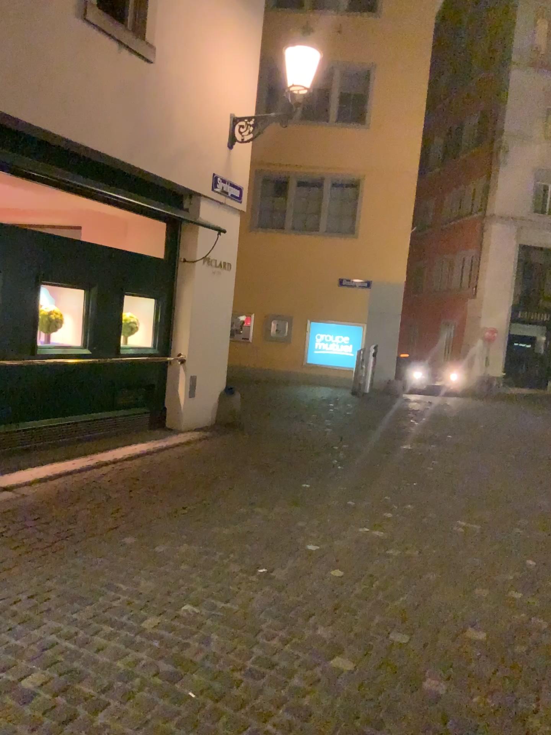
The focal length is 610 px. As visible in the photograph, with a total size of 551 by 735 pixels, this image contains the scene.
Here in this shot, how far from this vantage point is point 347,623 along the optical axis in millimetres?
3135

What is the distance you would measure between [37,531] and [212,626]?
174cm

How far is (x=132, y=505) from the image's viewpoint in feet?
15.9

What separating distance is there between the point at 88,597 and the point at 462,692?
189 cm

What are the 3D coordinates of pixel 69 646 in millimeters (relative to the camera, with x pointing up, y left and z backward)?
(-1289, 925, -2746)

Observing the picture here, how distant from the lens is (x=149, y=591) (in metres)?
3.33

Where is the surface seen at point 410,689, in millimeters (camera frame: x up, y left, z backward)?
(-1419, -586, -2629)

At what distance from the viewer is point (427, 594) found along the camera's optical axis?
3564 mm

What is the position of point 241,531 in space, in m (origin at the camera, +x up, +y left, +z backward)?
(-1.23, 0.24, -4.39)

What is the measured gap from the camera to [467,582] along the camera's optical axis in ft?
12.4

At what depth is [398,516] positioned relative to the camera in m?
4.85

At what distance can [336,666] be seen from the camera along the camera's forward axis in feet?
8.98

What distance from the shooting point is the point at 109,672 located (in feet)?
8.41

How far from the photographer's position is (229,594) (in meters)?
3.35
